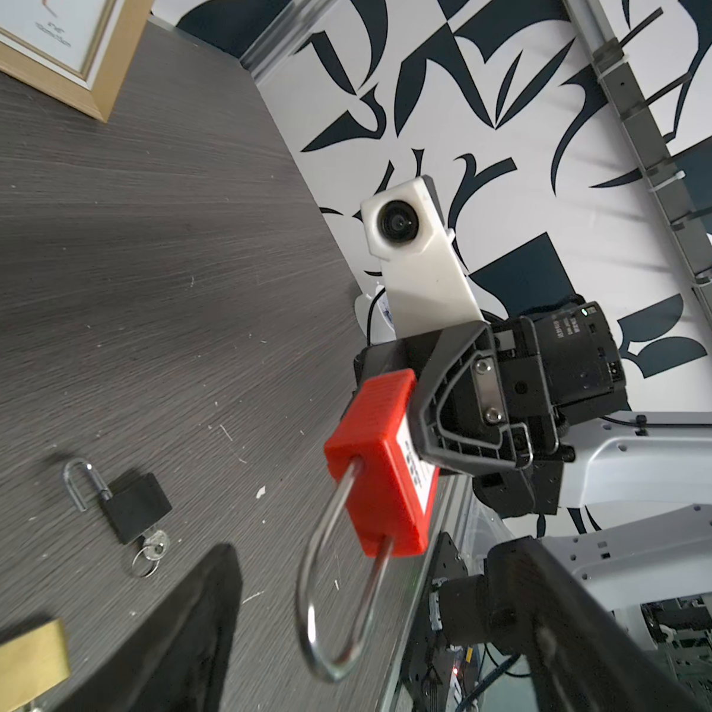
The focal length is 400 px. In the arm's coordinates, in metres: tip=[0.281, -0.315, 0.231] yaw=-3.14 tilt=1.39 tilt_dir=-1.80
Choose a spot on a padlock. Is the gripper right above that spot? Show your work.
Padlock: pixel (13, 671)
Spot straight below the gripper: (11, 681)
Gap right in the image: about -0.001 m
Gap up in the image: about 0.003 m
Image right, in the arm's axes = (cos(yaw), sin(yaw)) = (cos(-3.14), sin(-3.14)) = (-1.000, -0.002)
Image up, in the arm's axes = (-sin(yaw), cos(yaw)) = (0.002, -1.000)
Move = gap right * image right + gap up * image up = -0.001 * (-1.000, -0.002) + 0.003 * (0.002, -1.000) = (0.001, -0.003) m
Goal = tip + move = (0.281, -0.315) + (0.001, -0.003) = (0.282, -0.318) m
Length of the move = sqrt(0.001^2 + (-0.003)^2) = 0.003 m
Lined up (within 0.02 m)? 0.003 < 0.02, so yes
